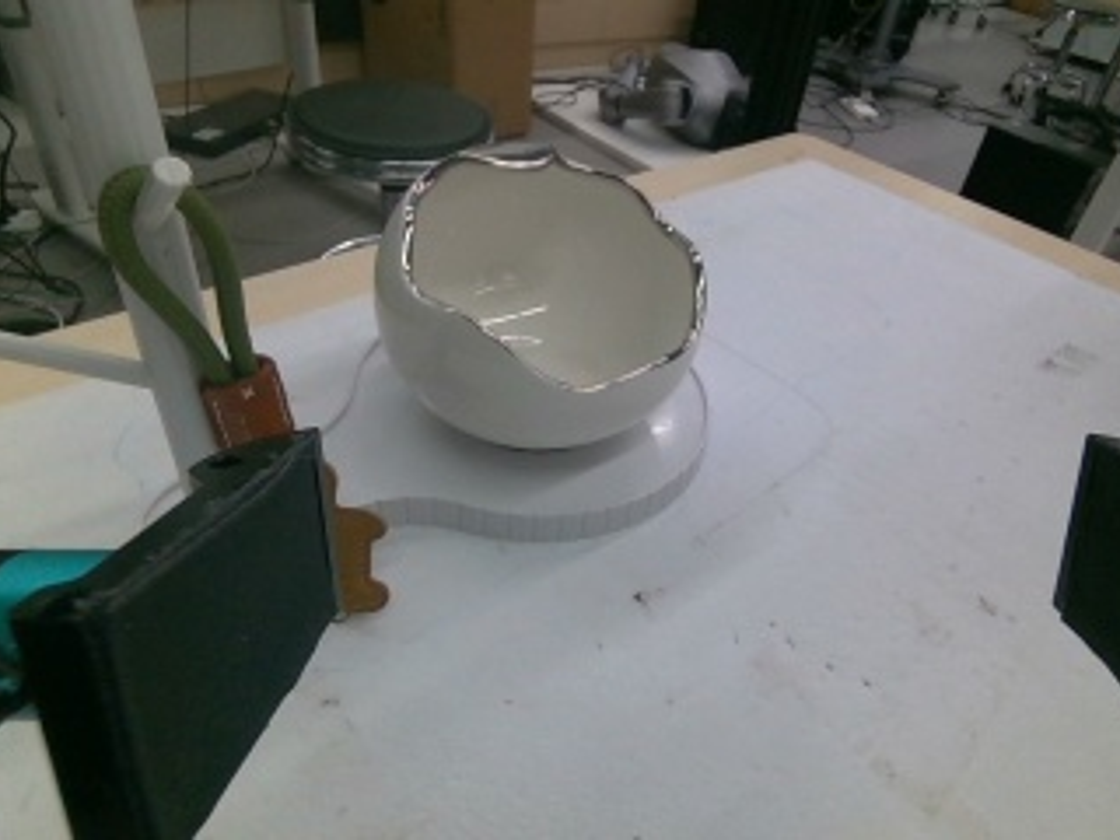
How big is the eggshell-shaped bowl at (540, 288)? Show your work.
Real size: about 13.1 cm
Edges: (376, 299), (705, 299)
Apparent size = 705 - 376 = 329 px
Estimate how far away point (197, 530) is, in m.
0.062
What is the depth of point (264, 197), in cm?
193.1
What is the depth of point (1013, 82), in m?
3.535
